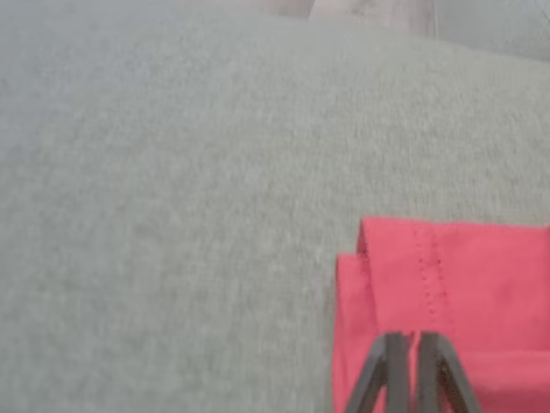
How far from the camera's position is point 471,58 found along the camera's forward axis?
298mm

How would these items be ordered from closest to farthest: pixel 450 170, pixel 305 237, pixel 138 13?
pixel 305 237 < pixel 450 170 < pixel 138 13

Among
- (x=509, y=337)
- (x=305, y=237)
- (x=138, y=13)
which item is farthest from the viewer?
(x=138, y=13)

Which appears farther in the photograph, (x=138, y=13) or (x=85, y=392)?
(x=138, y=13)

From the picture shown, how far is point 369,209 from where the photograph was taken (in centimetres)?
18.0

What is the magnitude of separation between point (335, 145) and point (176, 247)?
2.88 inches

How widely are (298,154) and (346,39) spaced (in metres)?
0.117

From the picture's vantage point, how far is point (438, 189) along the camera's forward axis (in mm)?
189

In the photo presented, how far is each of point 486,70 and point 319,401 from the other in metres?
0.217

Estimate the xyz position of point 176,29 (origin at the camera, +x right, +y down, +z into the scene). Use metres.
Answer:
(-0.042, -0.079, 0.293)

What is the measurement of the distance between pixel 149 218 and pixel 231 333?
4.9cm

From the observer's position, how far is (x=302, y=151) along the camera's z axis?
0.206 meters

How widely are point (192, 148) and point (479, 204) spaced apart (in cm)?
9.7

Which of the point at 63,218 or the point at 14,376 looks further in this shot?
the point at 63,218

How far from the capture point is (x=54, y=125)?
217 mm

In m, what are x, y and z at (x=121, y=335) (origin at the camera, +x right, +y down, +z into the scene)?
(-0.036, 0.031, 0.142)

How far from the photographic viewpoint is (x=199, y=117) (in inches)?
8.80

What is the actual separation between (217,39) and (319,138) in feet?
0.310

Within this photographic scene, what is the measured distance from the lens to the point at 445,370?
8.6cm

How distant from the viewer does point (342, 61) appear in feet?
0.899

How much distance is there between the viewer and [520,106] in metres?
0.249

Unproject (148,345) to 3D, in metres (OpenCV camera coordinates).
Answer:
(-0.029, 0.033, 0.139)
